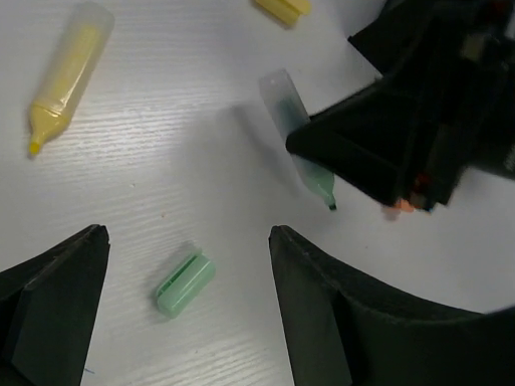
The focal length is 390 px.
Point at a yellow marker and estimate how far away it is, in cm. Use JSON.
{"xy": [89, 30], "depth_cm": 24.1}
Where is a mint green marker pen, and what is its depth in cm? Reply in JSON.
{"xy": [278, 92], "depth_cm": 27.5}
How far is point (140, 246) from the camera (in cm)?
24.3
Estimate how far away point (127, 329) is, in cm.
23.2
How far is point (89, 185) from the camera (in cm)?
23.7
